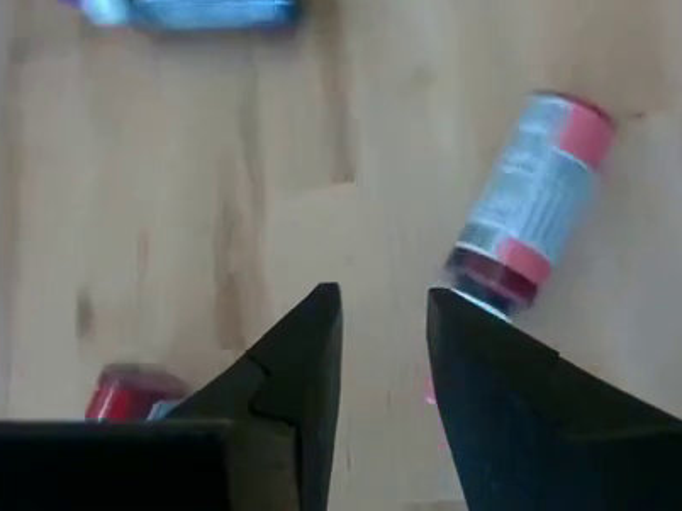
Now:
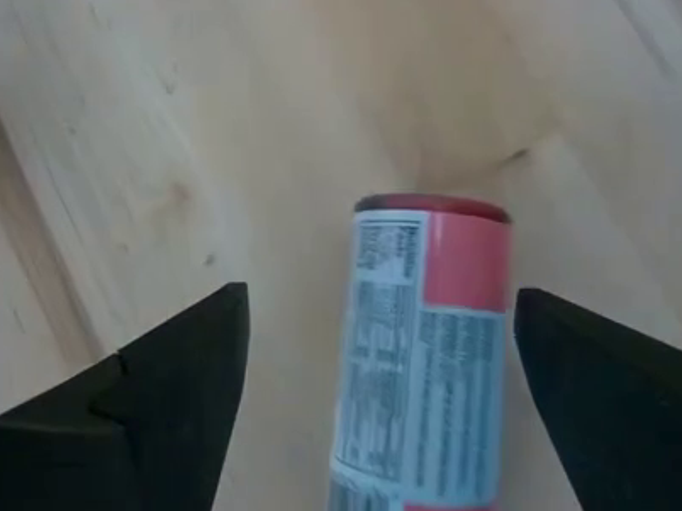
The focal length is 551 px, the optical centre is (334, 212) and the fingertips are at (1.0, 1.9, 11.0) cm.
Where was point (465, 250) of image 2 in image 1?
[581, 128]
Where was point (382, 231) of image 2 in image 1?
[539, 106]
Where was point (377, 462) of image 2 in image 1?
[498, 214]
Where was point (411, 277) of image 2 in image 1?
[549, 131]
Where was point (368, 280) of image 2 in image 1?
[524, 128]
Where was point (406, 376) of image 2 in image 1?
[531, 179]
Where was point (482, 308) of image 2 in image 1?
[582, 161]
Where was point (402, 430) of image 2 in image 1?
[520, 205]
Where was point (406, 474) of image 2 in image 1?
[516, 225]
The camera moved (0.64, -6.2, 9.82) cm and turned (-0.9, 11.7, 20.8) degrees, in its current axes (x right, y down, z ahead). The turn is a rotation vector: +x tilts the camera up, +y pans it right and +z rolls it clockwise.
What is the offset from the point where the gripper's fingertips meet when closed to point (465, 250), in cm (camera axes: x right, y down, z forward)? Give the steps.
Same point in image 1: (581, 128)
Lens distortion: small
Without the rotation = (581, 128) rotated by (0.9, -11.7, -20.8) degrees = (415, 66)
Disparity in y = 66 - 250 = -184 px
Pixels from centre = 66 - 212 = -146 px
Depth = (focal length * move down - pixels from centre * move ahead) / disparity = (551 * (-6.2) - (-146) * 9.82) / (-184) = (-3416.2 - (-1433.72)) / (-184) = -1982.48 / (-184) = 10.8 cm
Right of the camera = (x - centre x) * depth / focal length = (465 - 334) * 10.8 / 551 = 2.6 cm
Down from the camera = (y - centre y) * depth / focal length = (250 - 212) * 10.8 / 551 = 0.7 cm
From the fingertips = (right, down, depth) - fingertips = (2.6, 0.7, 10.8) - (1.0, 1.9, 11.0) = (1.6, -1.2, -0.2) cm
Between the fingers? maybe
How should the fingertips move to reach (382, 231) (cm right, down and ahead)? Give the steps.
Same point in image 1: (539, 106)
Lens distortion: small
Without the rotation = (539, 106) rotated by (0.9, -11.7, -20.8) degrees = (372, 58)
Disparity in y = 58 - 231 = -173 px
Pixels from centre = 58 - 212 = -154 px
Depth = (focal length * move down - pixels from centre * move ahead) / disparity = (551 * (-6.2) - (-154) * 9.82) / (-173) = (-3416.2 - (-1512.28)) / (-173) = -1903.92 / (-173) = 11.0 cm
Right of the camera = (x - centre x) * depth / focal length = (382 - 334) * 11.0 / 551 = 1.0 cm
Down from the camera = (y - centre y) * depth / focal length = (231 - 212) * 11.0 / 551 = 0.4 cm
From the fingertips = (right, down, depth) - fingertips = (1.0, 0.4, 11.0) - (1.0, 1.9, 11.0) = (0.0, -1.5, 0.0) cm
Between the fingers? maybe
